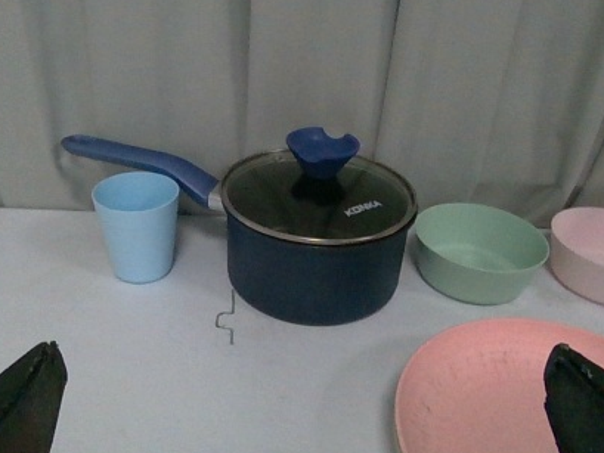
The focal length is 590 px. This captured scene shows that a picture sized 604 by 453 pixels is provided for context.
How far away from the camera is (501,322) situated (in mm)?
466

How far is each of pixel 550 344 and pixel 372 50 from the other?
0.284m

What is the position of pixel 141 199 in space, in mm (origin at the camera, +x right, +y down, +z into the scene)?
(-152, -25, 545)

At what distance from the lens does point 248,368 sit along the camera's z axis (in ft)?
1.498

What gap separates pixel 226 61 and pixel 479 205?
0.294 m

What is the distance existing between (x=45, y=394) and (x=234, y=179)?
448 mm

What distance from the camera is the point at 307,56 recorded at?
53.2cm

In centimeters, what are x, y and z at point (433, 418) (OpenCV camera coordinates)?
(8.9, 13.1, 41.3)

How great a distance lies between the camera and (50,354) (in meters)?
0.092

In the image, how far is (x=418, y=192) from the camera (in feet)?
2.075

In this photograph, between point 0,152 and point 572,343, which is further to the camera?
point 0,152

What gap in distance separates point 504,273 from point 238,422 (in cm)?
26.1

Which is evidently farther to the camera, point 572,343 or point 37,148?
point 37,148

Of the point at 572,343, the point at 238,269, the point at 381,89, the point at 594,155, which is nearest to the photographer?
the point at 572,343

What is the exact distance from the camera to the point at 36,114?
1.795ft

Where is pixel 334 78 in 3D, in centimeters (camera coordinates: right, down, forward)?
(2.9, -13.6, 54.8)

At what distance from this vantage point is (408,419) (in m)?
0.395

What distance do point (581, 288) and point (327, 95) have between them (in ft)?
0.964

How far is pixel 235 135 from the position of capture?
577 millimetres

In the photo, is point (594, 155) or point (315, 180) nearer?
point (315, 180)

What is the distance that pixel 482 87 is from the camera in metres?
0.560

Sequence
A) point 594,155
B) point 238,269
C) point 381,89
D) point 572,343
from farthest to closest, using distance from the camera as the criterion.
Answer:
point 594,155 > point 381,89 > point 238,269 > point 572,343

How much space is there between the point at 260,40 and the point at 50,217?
30.1 centimetres
